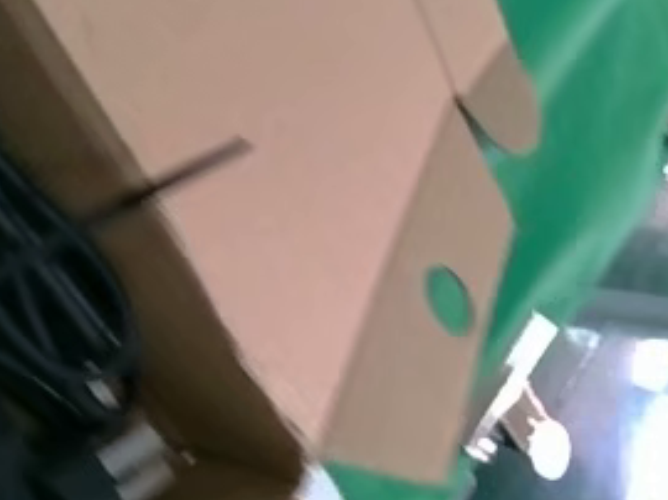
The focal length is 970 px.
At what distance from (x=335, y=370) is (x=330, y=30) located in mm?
105

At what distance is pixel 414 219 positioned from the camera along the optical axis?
332 mm

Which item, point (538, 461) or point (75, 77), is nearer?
point (75, 77)

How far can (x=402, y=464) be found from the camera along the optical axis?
0.935 ft

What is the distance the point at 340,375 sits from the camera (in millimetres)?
274

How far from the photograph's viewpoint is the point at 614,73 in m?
0.480

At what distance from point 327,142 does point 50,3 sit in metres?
0.111

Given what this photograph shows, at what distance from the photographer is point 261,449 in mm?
258

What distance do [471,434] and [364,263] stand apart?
14.7 centimetres

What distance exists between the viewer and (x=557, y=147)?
1.462ft

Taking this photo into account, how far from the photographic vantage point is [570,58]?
17.72 inches

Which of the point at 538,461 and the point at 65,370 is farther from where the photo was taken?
the point at 538,461

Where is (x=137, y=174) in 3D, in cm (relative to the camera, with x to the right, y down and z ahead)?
(-4.4, -1.7, 21.2)

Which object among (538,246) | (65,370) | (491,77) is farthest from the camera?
(538,246)

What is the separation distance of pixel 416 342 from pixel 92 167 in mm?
135

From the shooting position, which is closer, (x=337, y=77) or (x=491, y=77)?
(x=337, y=77)

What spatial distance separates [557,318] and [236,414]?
0.249m

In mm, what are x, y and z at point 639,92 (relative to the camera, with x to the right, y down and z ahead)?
(153, -79, 499)

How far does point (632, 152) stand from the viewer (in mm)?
497

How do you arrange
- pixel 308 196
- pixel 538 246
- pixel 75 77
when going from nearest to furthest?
pixel 75 77 < pixel 308 196 < pixel 538 246

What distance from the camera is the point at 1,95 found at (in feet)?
0.671

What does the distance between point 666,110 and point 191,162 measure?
36.4cm

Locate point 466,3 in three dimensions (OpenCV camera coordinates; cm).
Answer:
(5.1, -9.6, 38.6)
